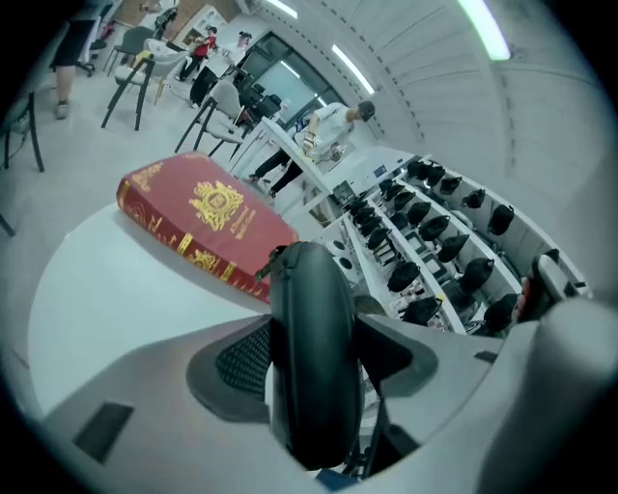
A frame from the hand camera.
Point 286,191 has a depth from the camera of 2.7 metres.
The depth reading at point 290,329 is 0.1 metres.
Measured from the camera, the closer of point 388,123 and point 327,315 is point 327,315.
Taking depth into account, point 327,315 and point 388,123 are 4.7 metres apart.
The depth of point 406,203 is 1.2 metres.
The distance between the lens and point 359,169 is 4.2 metres.
